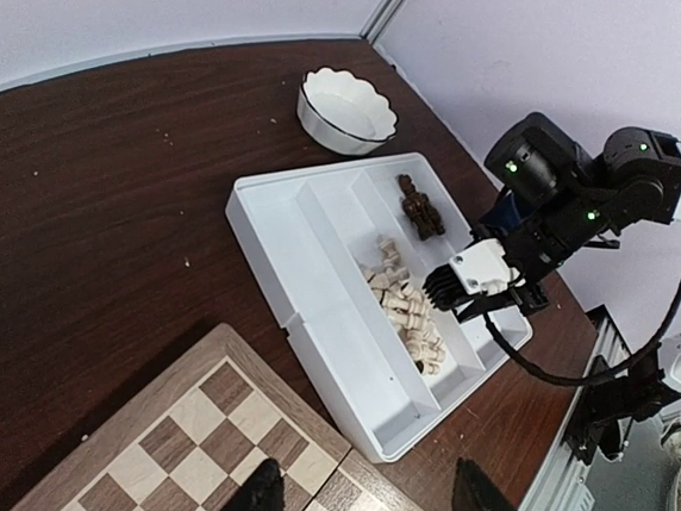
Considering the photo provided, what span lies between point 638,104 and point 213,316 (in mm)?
650

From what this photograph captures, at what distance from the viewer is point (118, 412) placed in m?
0.232

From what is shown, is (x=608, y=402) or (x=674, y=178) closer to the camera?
(x=674, y=178)

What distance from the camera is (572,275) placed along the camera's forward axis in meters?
0.669

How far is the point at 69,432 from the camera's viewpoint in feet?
0.740

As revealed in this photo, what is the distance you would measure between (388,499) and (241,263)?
24.3 cm

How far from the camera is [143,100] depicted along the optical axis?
15.63 inches

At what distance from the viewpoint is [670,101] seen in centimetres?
43.0

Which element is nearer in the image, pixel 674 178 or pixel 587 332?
pixel 674 178

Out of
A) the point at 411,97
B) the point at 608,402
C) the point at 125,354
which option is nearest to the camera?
the point at 125,354

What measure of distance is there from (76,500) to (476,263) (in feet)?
1.195

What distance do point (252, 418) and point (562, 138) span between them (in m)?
0.333

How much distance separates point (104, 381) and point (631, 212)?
432 mm

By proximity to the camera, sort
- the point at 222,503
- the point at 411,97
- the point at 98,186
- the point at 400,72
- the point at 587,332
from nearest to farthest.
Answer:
the point at 222,503, the point at 98,186, the point at 587,332, the point at 411,97, the point at 400,72

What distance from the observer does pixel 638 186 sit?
244 mm

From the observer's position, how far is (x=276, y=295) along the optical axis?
33.4 centimetres

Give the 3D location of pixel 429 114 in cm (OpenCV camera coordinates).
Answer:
(15.1, -24.5, 65.6)

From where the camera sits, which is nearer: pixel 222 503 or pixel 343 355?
pixel 222 503

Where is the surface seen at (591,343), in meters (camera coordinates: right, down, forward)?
(0.421, 0.146, 0.572)

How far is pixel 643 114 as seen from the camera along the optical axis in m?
0.471

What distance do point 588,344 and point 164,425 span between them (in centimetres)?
62.6

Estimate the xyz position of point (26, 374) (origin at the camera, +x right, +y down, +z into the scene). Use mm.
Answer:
(-236, 85, 228)

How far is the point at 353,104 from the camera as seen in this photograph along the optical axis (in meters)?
0.538
